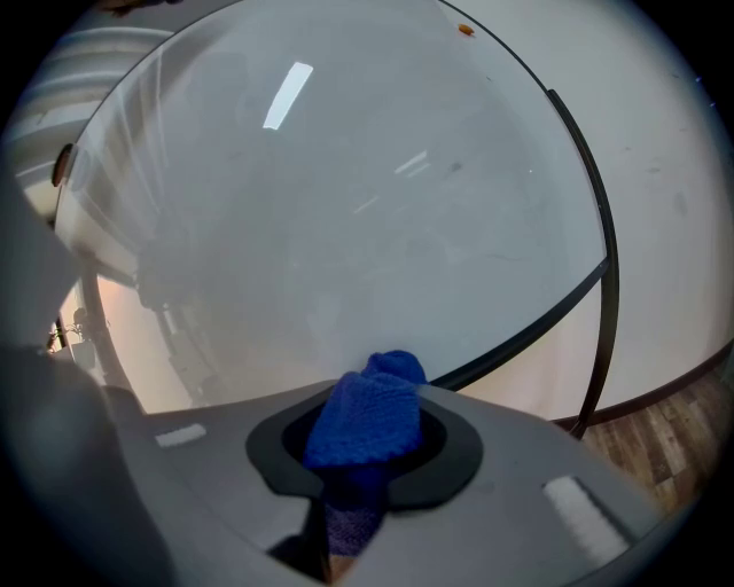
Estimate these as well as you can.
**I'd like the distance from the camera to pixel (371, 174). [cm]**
11.6 centimetres

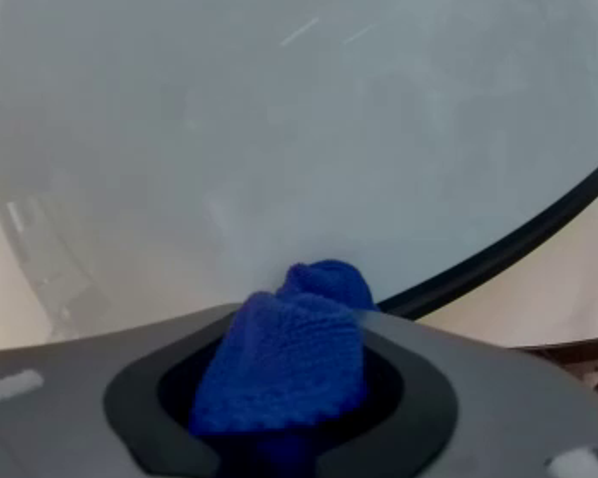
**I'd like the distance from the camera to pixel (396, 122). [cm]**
11.5 centimetres

